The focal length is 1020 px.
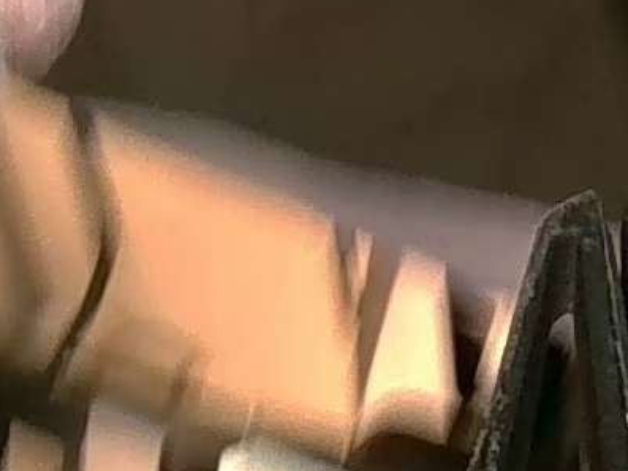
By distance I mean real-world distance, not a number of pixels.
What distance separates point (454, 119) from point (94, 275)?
1.368 meters

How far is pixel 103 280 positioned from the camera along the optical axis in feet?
5.197

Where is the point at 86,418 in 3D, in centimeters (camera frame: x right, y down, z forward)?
(-11.7, 9.7, 58.1)

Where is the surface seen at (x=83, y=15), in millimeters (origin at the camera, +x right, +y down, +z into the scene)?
(-67, -66, 324)

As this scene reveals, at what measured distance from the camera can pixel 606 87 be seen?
9.53 inches

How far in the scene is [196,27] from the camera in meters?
0.300

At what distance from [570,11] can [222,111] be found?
12.0cm

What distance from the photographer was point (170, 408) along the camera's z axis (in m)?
0.577

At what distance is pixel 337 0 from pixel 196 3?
4.7cm

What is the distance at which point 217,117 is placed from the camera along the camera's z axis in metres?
0.319

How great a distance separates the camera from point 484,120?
10.54 inches

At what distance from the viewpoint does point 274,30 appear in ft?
0.928

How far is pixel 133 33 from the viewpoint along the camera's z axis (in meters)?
0.317

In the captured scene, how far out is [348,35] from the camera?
10.66 inches

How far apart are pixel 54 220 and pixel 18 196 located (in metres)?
0.060

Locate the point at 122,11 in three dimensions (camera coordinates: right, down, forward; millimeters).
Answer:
(-54, -65, 314)
